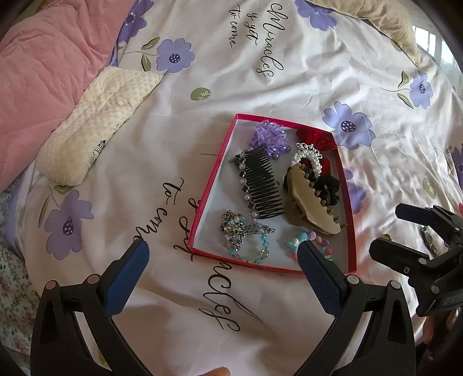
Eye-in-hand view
From the image, the width of the black comb is estimated at 48 millimetres.
Comparing the cream pillow at (111, 98) with the purple flower clip, the nearer to the camera is the purple flower clip.
Relative to the camera, the black comb sits at a depth of 245 millimetres.
